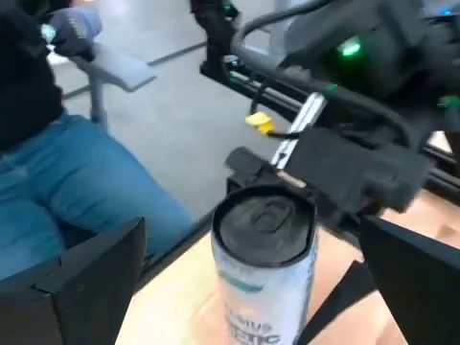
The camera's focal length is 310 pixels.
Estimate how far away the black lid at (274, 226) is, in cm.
14.7
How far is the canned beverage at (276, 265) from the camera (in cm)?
14.9
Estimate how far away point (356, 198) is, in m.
0.158
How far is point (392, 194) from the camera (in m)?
0.146
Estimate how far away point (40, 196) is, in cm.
60.8
